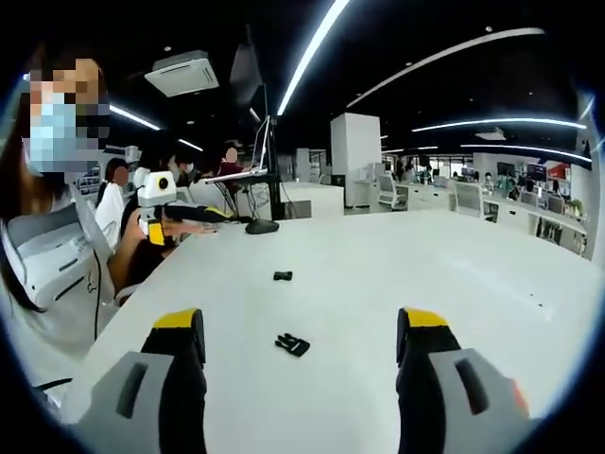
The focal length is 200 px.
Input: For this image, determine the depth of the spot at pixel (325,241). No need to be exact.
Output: ~49 cm
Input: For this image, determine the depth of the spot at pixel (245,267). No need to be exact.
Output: ~36 cm
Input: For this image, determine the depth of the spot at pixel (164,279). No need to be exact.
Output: ~29 cm
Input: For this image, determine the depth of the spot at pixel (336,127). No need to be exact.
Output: ~491 cm
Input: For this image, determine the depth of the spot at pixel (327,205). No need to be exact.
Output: ~229 cm
